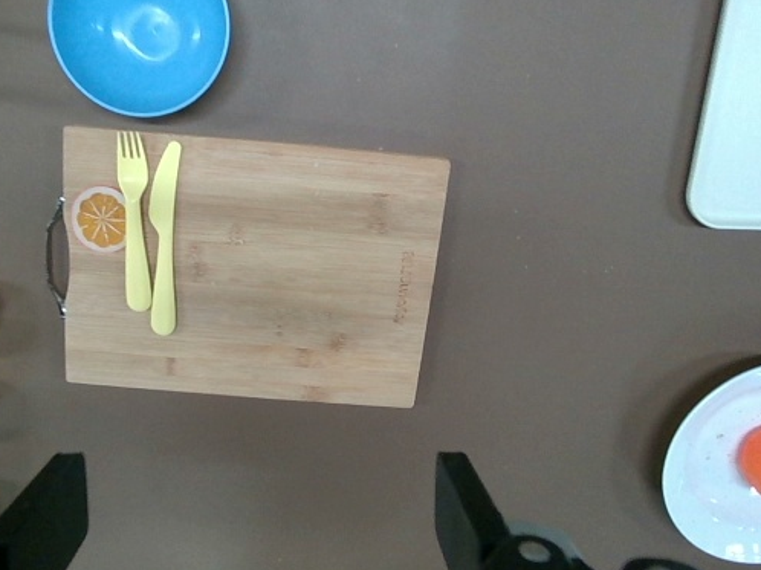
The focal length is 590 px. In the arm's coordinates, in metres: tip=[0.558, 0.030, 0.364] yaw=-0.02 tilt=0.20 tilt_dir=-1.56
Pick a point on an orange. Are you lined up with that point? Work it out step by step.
Orange: pixel (97, 211)
Going straight down, the gripper lands at: (284, 194)
Gap right in the image ~ -0.162 m
Gap up in the image ~ -0.010 m
Image right, in the arm's axes = (cos(yaw), sin(yaw)) = (cos(-0.02), sin(-0.02)) = (1.000, -0.020)
Image up, in the arm's axes = (-sin(yaw), cos(yaw)) = (0.020, 1.000)
Move = gap right * image right + gap up * image up = -0.162 * (1.000, -0.020) + (-0.010) * (0.020, 1.000) = (-0.162, -0.007) m
New position = tip + move = (0.558, 0.030) + (-0.162, -0.007) = (0.396, 0.023) m
Distance to move = sqrt((-0.162)**2 + (-0.007)**2) = 0.162 m
Lined up (within 0.02 m)? 0.162 >= 0.02, so no
